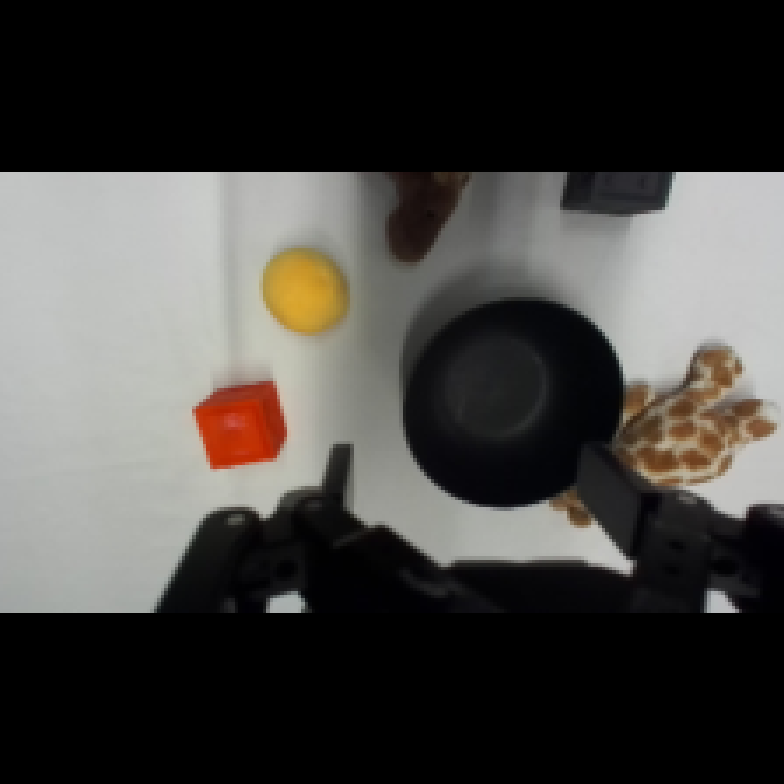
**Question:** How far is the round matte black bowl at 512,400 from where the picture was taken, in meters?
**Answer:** 0.392

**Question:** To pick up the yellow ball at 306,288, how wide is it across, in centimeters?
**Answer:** 6.2

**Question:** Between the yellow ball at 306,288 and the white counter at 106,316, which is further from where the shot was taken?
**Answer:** white counter

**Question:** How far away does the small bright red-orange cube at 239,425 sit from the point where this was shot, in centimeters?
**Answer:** 34.4

